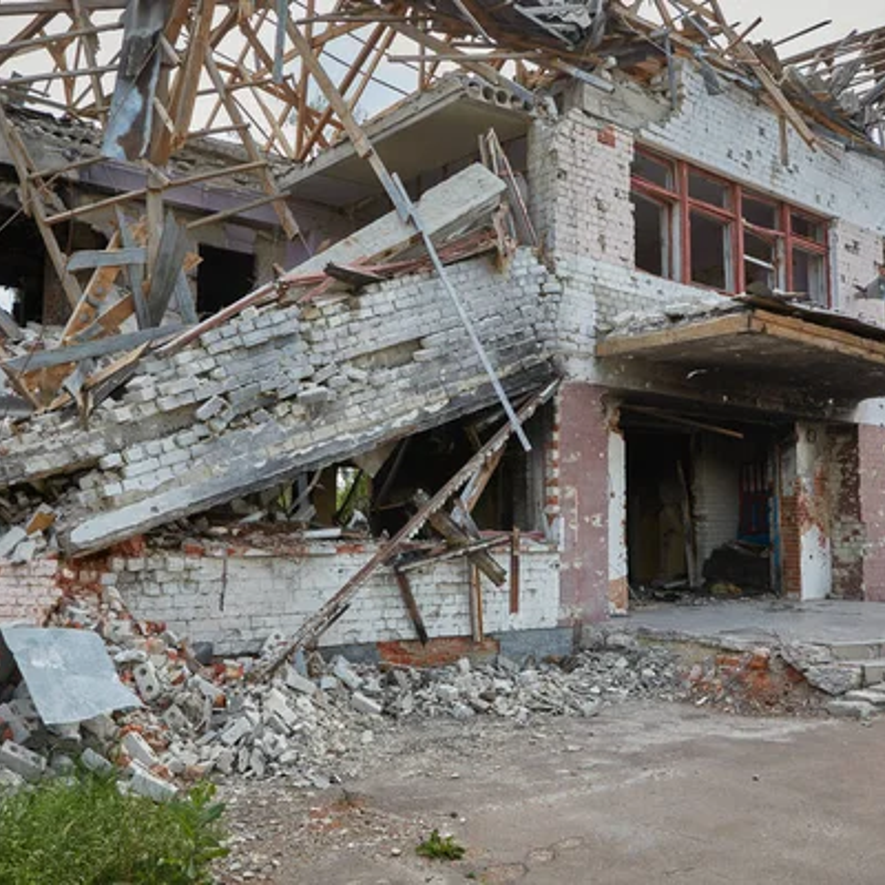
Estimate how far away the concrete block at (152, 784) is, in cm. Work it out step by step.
Edges: (129, 772), (177, 794)
Physical size ~ 25.4 cm
Size in pixels = sqrt((177 - 129)**2 + (794 - 772)**2) = 53 px
Focal length ~ 900 px
Distance = focal length * physical size / size in pixels = 900 * 25.4 / 53 = 431.3 cm
